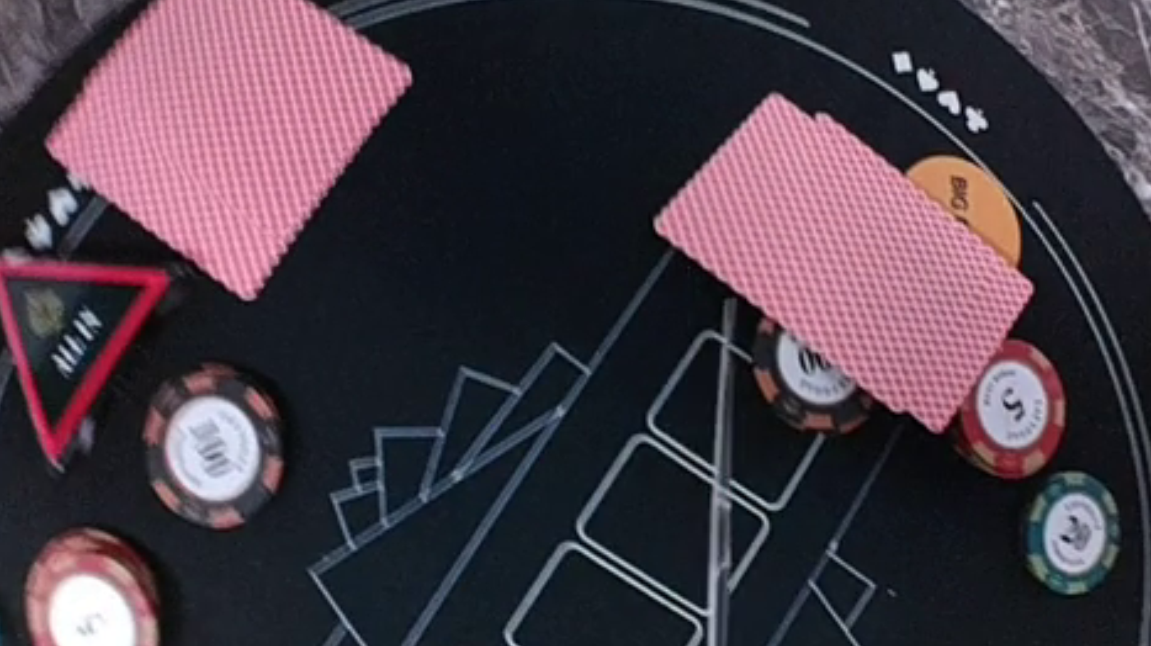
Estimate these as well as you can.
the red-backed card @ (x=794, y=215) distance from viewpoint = 24.6cm.
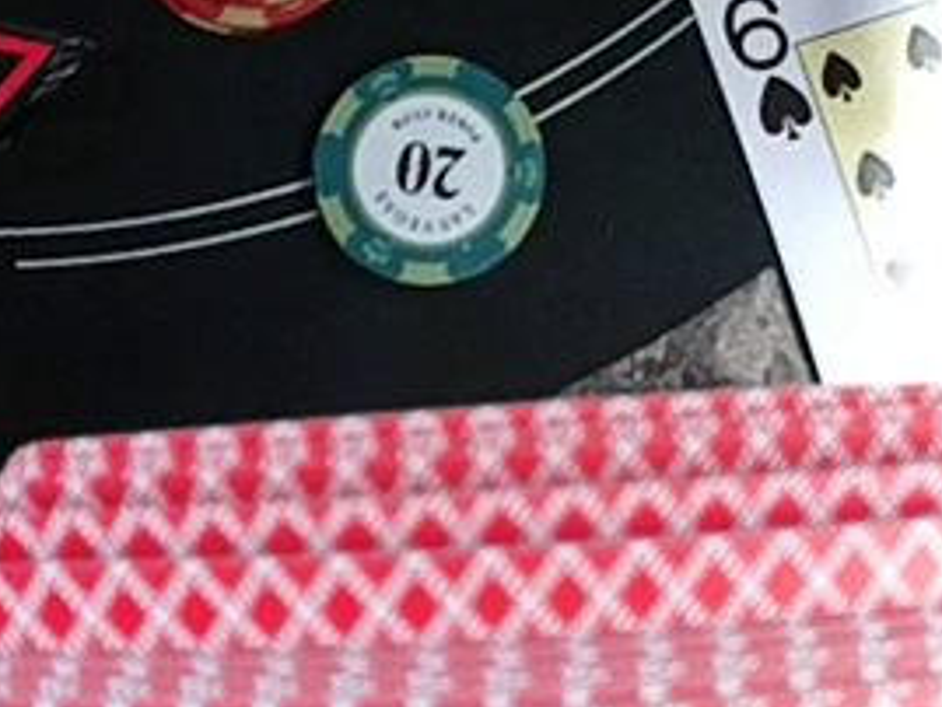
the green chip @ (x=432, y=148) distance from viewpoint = 20.5cm.
